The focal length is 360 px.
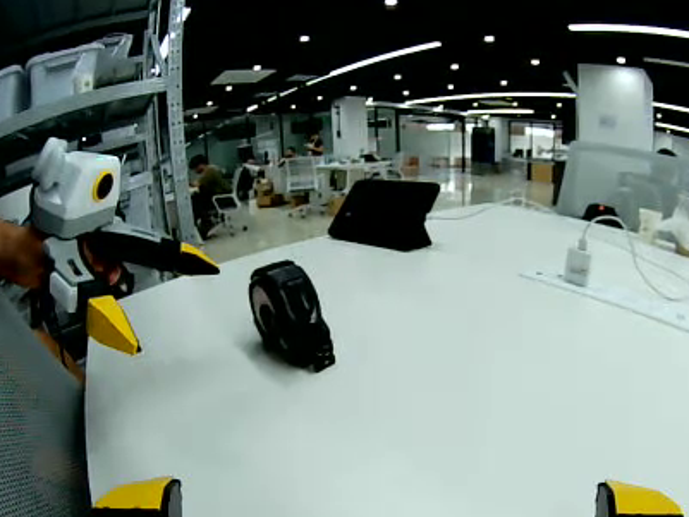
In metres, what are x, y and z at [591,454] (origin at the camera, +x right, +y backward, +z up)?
(0.164, -0.175, -0.128)

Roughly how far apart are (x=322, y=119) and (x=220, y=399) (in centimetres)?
604.3

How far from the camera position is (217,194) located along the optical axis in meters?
4.550

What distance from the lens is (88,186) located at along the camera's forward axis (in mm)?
238

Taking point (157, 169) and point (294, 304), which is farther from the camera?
point (157, 169)

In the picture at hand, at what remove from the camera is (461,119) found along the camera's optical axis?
520.0 cm

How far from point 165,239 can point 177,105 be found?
2.769ft

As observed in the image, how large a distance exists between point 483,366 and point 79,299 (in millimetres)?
324

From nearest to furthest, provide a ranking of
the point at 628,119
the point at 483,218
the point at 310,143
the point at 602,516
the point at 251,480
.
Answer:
1. the point at 602,516
2. the point at 251,480
3. the point at 483,218
4. the point at 628,119
5. the point at 310,143

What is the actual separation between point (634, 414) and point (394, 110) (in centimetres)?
585.9

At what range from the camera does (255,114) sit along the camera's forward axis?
18.991ft

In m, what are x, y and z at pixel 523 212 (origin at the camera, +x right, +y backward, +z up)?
(0.533, -1.002, 0.154)

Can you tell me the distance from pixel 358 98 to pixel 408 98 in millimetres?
802

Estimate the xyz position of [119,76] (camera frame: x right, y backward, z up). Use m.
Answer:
(-1.538, -1.887, 1.268)

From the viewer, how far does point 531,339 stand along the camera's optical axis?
0.328 metres

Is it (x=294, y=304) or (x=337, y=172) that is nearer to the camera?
(x=294, y=304)

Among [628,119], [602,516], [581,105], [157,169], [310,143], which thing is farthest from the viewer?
[310,143]

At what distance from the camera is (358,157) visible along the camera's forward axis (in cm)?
557.4

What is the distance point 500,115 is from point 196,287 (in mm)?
5728

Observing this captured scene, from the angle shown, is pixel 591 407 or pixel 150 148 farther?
pixel 150 148

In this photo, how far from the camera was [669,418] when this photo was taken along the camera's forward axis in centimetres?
18.1

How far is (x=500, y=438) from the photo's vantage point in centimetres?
20.8

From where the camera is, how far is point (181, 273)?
1.085 feet
